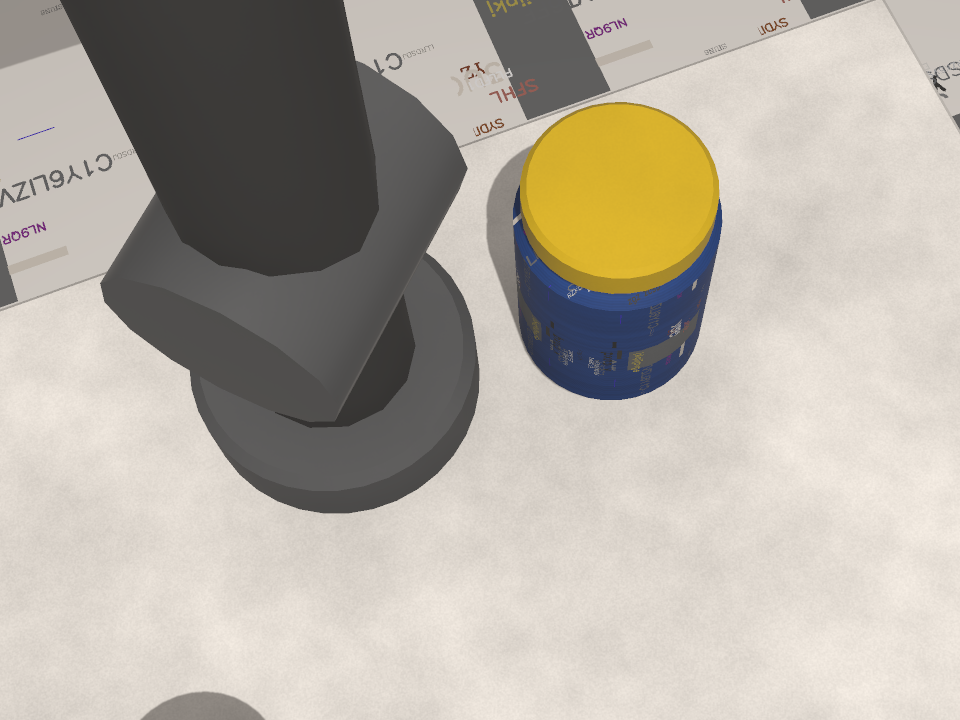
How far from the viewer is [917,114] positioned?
0.584 metres

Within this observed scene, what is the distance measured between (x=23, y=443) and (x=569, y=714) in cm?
21.8

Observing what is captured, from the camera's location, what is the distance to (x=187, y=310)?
40.4 centimetres

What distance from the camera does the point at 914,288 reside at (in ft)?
1.829

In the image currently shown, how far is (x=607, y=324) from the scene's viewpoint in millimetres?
478

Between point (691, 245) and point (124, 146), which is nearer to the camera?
point (691, 245)

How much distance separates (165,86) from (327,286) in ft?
0.334

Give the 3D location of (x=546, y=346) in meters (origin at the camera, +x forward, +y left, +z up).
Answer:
(0.519, -0.023, 0.005)

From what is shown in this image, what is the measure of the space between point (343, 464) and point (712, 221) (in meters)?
0.146

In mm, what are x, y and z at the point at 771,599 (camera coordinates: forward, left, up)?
(518, -99, -81)

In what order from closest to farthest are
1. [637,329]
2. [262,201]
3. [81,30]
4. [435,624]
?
[81,30]
[262,201]
[637,329]
[435,624]

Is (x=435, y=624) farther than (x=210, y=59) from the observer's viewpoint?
Yes

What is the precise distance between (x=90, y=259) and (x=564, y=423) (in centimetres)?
90.1

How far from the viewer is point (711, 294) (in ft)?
1.839

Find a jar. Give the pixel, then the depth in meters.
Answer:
[615, 248], 0.453 meters

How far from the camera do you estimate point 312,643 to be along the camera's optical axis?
0.520 metres

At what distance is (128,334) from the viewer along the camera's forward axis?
1.856 feet

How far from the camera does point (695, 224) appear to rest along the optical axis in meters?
0.455
